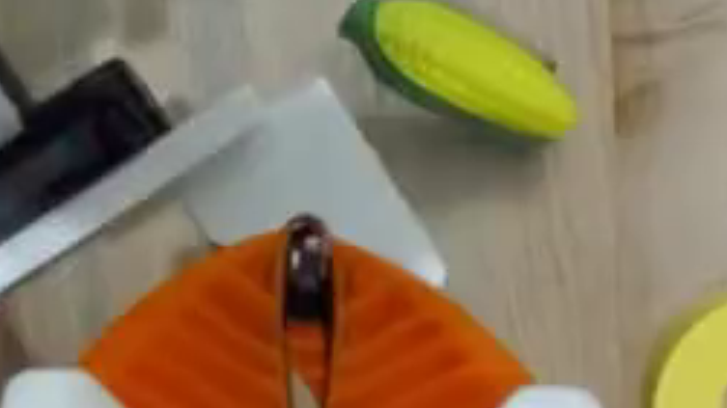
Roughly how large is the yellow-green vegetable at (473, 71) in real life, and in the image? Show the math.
Real size ≈ 9.3 cm
Endpoints: (342, 16), (577, 116)
Apparent size = √((577 − 342)² + (116 − 16)²) = 255 px
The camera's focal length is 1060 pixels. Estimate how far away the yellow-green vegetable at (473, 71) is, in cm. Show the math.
Distance from the camera = focal length × real size ÷ apparent size = 1060 × 9.3 ÷ 255 = 38.7 cm
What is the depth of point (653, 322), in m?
0.415
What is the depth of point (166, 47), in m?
0.401
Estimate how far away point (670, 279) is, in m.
0.414
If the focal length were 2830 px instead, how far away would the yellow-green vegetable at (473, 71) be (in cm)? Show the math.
Distance from the camera = focal length × real size ÷ apparent size = 2830 × 9.3 ÷ 255 = 103.2 cm
